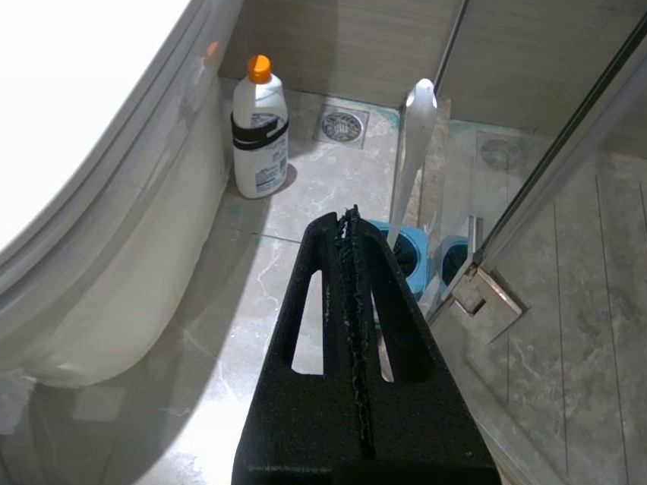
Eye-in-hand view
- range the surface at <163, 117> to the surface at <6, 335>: 22.5 cm.
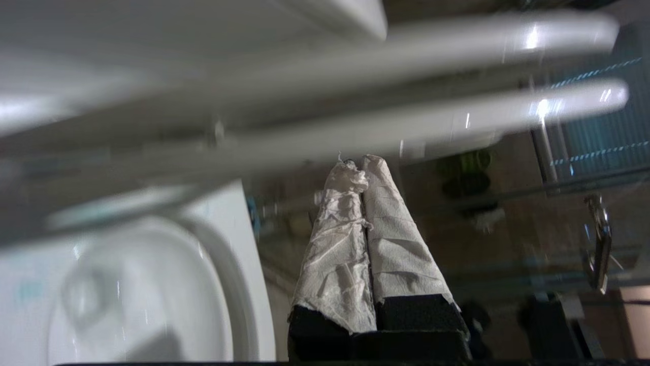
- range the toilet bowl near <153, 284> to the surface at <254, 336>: 19.8 cm.
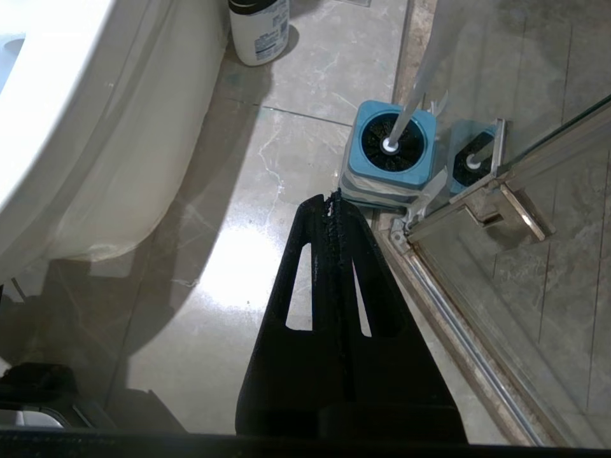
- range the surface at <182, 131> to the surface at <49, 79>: 34.9 cm.
